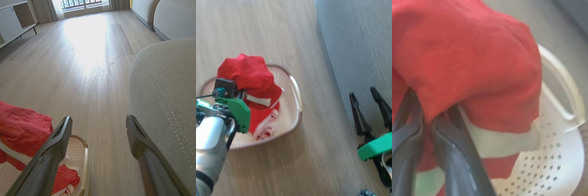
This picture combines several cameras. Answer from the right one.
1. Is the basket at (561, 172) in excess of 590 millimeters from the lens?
No
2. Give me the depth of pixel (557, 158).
33.2 centimeters
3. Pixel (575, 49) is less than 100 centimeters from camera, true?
Yes
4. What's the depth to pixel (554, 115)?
32.1 centimeters
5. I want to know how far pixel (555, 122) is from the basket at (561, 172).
5.4 centimeters
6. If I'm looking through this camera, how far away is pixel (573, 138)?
30.6 centimeters
